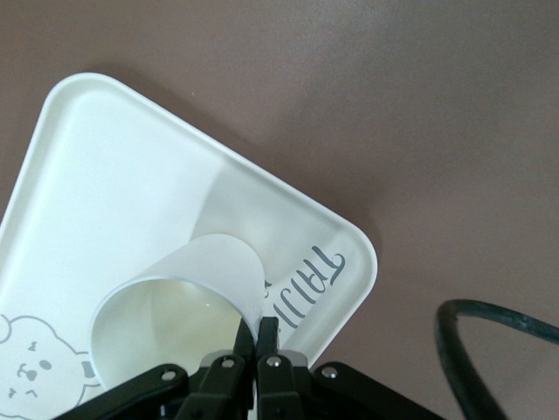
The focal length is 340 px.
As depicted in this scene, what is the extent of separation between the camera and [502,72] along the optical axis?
0.597 feet

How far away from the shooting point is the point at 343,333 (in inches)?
9.16

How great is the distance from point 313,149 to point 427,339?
15.1 centimetres

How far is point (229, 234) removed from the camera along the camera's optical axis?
0.214 meters

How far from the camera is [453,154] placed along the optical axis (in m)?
0.195

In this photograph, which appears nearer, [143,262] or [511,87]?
[511,87]

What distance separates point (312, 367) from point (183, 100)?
0.197 meters

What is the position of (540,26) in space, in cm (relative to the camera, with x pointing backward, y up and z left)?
(-17.5, 9.6, -13.5)

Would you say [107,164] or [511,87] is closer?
[511,87]

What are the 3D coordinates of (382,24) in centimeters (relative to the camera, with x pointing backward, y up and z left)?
(-18.0, 10.1, -5.4)

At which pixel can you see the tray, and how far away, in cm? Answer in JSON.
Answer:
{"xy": [113, 174], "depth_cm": 20.8}

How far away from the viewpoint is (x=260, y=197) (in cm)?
20.6

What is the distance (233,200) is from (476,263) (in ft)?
0.517

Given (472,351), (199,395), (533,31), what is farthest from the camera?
(472,351)

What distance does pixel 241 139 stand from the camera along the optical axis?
203mm

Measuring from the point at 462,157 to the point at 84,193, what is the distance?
0.761ft

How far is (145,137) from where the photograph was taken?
0.201 metres

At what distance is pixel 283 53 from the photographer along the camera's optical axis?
0.617ft
